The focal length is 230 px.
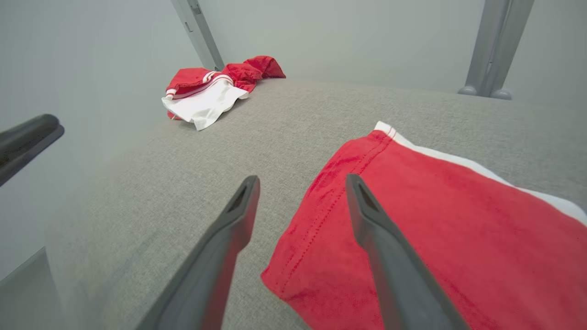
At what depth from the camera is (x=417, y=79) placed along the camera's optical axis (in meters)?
0.594

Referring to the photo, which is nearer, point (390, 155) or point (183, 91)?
point (390, 155)

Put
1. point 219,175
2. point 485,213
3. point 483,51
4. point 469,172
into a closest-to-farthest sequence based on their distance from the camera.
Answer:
point 485,213 → point 469,172 → point 219,175 → point 483,51

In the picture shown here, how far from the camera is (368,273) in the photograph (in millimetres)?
113

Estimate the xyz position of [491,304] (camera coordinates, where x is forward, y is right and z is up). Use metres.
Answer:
(0.098, 0.090, -0.064)

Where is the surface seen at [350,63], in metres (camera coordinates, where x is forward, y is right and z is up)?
(0.680, 0.171, 0.304)

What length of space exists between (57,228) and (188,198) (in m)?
0.237

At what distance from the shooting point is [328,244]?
129 millimetres

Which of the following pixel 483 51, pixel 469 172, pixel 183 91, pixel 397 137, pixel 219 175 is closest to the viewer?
pixel 469 172

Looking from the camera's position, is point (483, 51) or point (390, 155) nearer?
point (390, 155)

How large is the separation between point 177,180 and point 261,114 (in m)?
0.161

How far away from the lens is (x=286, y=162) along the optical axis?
10.37 inches

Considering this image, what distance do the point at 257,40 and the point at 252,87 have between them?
47.5 centimetres

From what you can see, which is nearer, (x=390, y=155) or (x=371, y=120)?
(x=390, y=155)

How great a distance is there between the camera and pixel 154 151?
1.223 ft

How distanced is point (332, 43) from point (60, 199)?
3.291 ft

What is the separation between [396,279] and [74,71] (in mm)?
972

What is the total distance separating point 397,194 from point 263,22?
2.737ft

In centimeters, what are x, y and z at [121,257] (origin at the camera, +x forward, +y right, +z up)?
(23.7, -18.5, -10.1)

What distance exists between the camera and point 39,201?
675 mm

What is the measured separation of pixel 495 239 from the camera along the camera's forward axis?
11.7 centimetres

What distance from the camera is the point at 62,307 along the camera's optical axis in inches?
9.06

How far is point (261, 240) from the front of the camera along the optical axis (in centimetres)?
20.0
